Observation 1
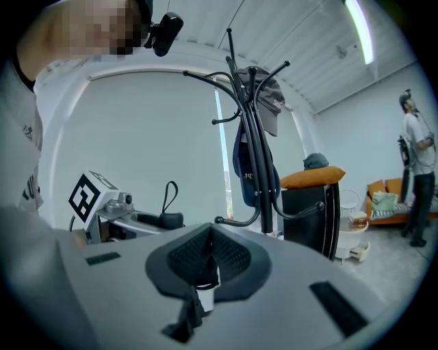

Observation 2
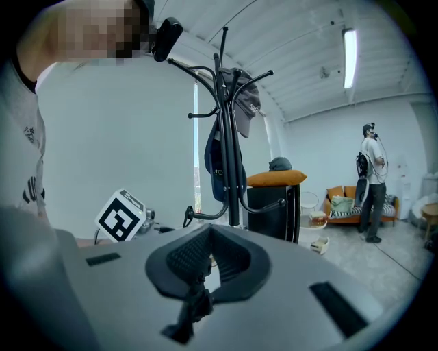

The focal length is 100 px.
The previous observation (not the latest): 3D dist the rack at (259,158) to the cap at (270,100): 20.5cm.
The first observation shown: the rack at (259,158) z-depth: 24.7cm.
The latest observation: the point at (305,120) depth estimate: 206.4cm.
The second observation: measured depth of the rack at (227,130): 27.9cm.
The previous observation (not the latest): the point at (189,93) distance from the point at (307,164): 127.5cm.
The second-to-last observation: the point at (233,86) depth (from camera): 30.8cm.
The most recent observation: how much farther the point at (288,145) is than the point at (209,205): 152.5cm.
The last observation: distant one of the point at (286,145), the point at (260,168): The point at (286,145).
